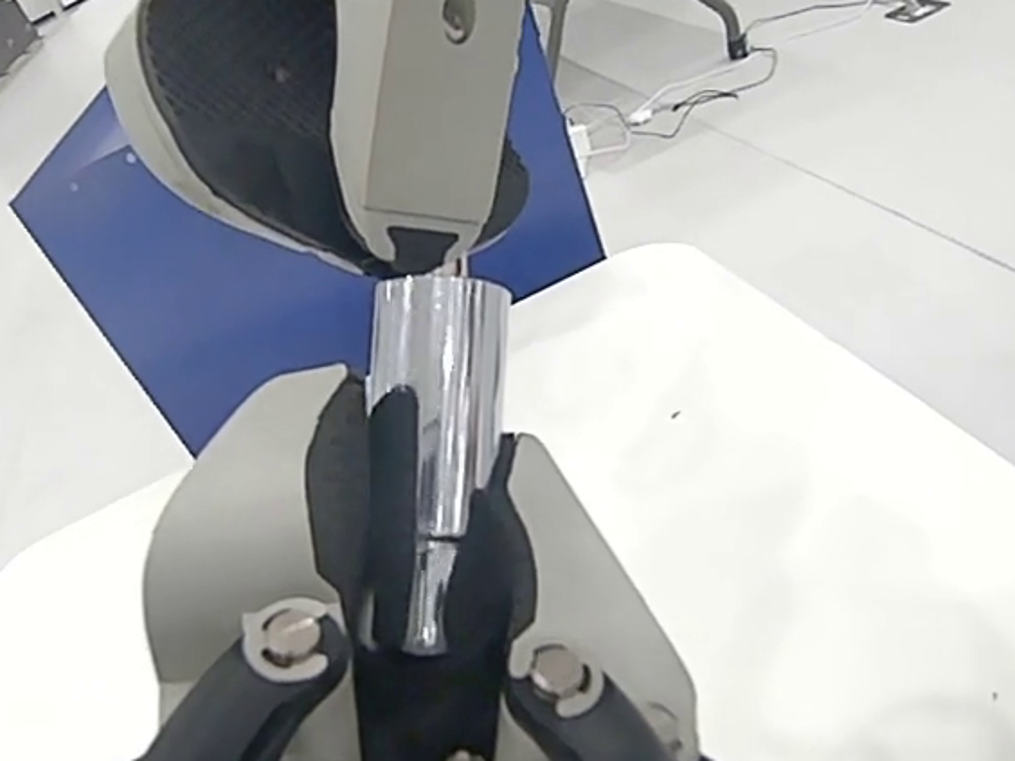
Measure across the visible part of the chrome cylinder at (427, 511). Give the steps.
Actual size ≈ 4.9 cm
Edges: (418, 653), (443, 275)
Apparent size = √((443 - 418)² + (653 - 275)²) = 379 px
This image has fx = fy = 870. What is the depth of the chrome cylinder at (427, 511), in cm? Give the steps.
Distance = focal length × actual size / apparent size = 870 × 4.9 / 379 = 11.2 cm
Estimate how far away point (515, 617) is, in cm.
9.8
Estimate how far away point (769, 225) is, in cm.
176.7
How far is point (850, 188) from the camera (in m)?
1.75
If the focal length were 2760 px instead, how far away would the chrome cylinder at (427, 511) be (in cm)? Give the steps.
Distance = focal length × actual size / apparent size = 2760 × 4.9 / 379 = 35.7 cm
